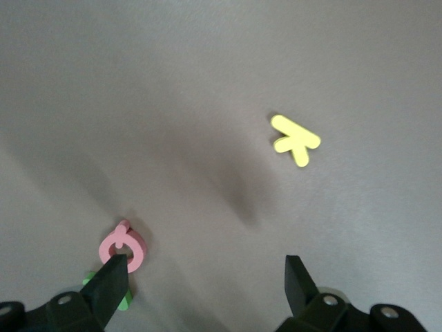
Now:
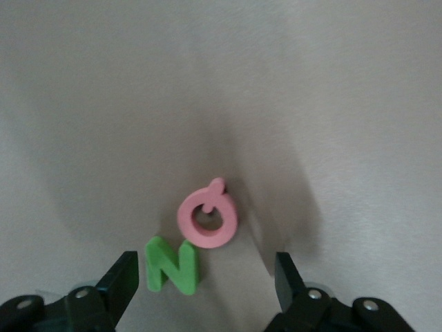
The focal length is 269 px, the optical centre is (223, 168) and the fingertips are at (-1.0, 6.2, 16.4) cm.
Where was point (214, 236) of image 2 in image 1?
[129, 263]
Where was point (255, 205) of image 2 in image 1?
[155, 236]
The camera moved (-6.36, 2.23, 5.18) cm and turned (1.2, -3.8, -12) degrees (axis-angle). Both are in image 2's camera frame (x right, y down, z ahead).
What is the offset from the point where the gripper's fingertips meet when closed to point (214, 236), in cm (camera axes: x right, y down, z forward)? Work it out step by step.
Same point in image 1: (129, 263)
Lens distortion: small
Corrected for the turn = (129, 263) rotated by (-1.2, 3.8, 12) degrees = (130, 248)
Parallax in x = 130 - 214 = -84 px
Pixels from centre = 130 - 223 = -93 px
Depth = (focal length * move right - pixels from centre * move ahead) / parallax = (269 * (-6.36) - (-93) * 5.18) / (-84) = (-1710.84 - (-481.74)) / (-84) = -1229.1 / (-84) = 14.6 cm
Right of the camera = (x - centre x) * depth / focal length = (214 - 223) * 14.6 / 269 = -0.5 cm
Down from the camera = (y - centre y) * depth / focal length = (236 - 168) * 14.6 / 269 = 3.7 cm
From the fingertips = (right, down, depth) - fingertips = (-0.5, 3.7, 14.6) - (-1.0, 6.2, 16.4) = (0.5, -2.5, -1.8) cm
Between the fingers? no
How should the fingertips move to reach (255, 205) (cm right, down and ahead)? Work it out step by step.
Same point in image 1: (155, 236)
Lens distortion: small
Corrected for the turn = (155, 236) rotated by (-1.2, 3.8, 12) degrees = (160, 227)
Parallax in x = 160 - 255 = -95 px
Pixels from centre = 160 - 223 = -63 px
Depth = (focal length * move right - pixels from centre * move ahead) / parallax = (269 * (-6.36) - (-63) * 5.18) / (-95) = (-1710.84 - (-326.34)) / (-95) = -1384.5 / (-95) = 14.6 cm
Right of the camera = (x - centre x) * depth / focal length = (255 - 223) * 14.6 / 269 = 1.7 cm
Down from the camera = (y - centre y) * depth / focal length = (205 - 168) * 14.6 / 269 = 2.0 cm
From the fingertips = (right, down, depth) - fingertips = (1.7, 2.0, 14.6) - (-1.0, 6.2, 16.4) = (2.7, -4.2, -1.8) cm
Between the fingers? no
